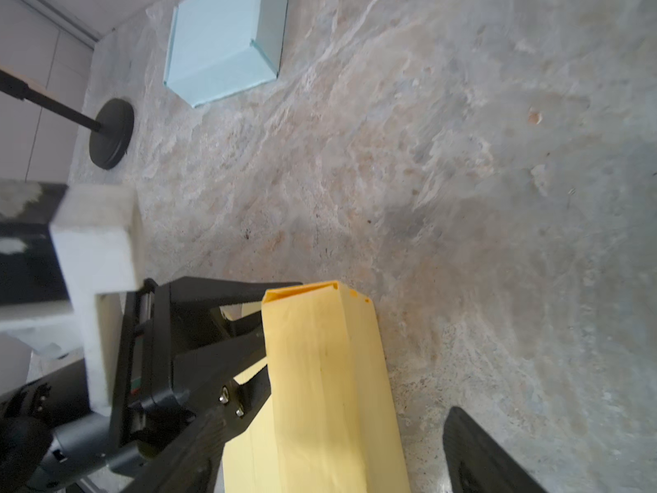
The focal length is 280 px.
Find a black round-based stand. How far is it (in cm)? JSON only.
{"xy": [110, 140], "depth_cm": 45.5}
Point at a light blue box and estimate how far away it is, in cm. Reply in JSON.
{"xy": [226, 35], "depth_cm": 29.9}
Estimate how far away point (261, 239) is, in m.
0.292
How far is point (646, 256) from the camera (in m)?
0.154
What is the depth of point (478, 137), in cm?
20.4
